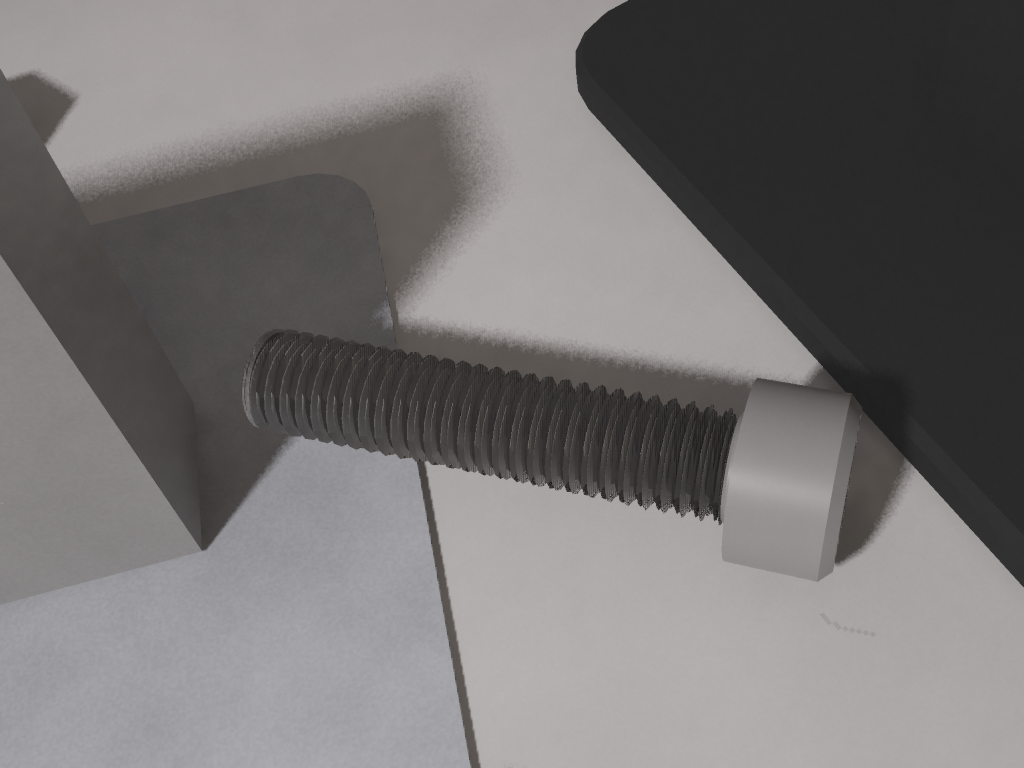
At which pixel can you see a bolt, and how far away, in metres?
[580, 438], 0.191 metres

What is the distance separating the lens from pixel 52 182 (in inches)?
7.14

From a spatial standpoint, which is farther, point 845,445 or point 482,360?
point 482,360

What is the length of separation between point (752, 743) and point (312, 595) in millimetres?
80

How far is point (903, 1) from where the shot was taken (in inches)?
10.83

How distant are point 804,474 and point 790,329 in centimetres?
6.1

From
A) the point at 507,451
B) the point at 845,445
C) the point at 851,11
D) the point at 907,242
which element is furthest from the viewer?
the point at 851,11

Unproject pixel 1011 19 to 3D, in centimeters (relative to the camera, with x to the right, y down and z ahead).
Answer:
(9.3, -6.8, 21.2)

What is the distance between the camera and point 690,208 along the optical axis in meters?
0.247

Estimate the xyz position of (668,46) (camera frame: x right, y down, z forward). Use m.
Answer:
(0.038, -0.082, 0.277)

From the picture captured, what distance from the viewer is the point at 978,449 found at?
7.67 inches

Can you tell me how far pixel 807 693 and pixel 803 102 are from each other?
0.136 metres

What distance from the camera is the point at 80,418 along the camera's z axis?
0.586 feet

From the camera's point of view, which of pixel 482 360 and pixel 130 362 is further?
pixel 482 360

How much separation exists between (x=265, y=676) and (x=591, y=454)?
6.8cm

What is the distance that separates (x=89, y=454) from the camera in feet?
0.608

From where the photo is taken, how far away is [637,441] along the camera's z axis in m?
0.188

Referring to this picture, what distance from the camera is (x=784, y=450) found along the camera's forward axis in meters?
0.174
